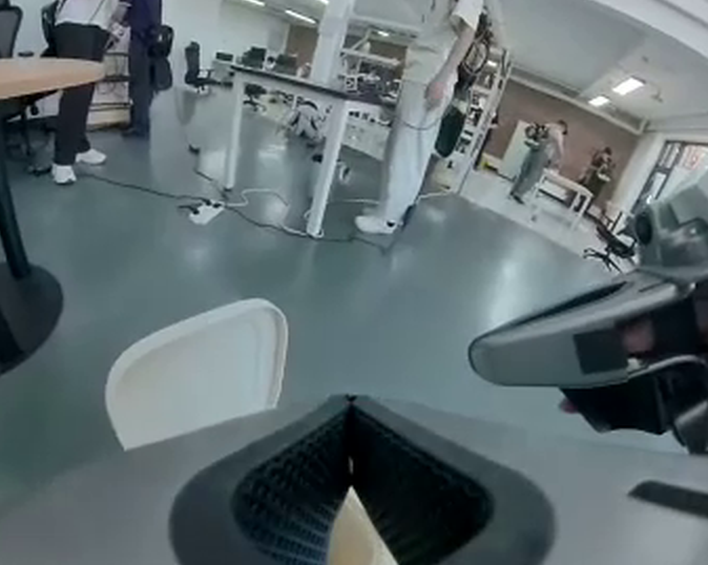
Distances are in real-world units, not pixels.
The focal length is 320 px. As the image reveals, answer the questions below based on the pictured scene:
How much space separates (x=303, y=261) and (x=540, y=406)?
3.757 feet

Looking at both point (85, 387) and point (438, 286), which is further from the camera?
point (438, 286)

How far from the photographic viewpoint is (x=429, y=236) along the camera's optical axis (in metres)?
2.050

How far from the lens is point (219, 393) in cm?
31.5

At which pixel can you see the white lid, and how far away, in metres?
[200,368], 0.277 metres

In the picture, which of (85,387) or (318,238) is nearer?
(85,387)

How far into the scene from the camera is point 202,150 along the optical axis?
2.231 meters

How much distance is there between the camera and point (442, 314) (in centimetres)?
139.0

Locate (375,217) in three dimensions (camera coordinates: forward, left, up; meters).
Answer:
(1.813, -0.123, 0.378)

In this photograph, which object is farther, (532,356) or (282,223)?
(282,223)

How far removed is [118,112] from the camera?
2.137m

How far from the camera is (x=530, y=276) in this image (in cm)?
201.4

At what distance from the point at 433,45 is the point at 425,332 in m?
1.309

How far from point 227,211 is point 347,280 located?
2.508 feet

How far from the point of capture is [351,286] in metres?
1.363

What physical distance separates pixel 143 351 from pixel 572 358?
26.3 cm

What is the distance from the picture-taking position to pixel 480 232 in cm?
240.6

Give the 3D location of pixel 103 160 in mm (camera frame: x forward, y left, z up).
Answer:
(1647, 1635, 760)
